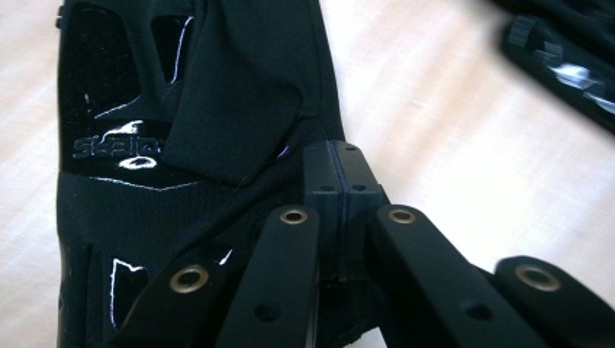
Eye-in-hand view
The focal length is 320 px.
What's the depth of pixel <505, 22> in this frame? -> Approx. 14.0 centimetres
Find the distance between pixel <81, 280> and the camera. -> Approx. 9.2 centimetres
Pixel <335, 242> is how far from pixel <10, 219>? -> Approx. 11.6 centimetres
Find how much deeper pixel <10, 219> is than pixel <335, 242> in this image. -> Approx. 2.5 centimetres
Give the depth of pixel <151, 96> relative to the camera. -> Approx. 11.2 centimetres
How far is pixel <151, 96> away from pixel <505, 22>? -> Approx. 15.2 centimetres
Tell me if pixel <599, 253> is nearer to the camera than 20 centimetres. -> Yep
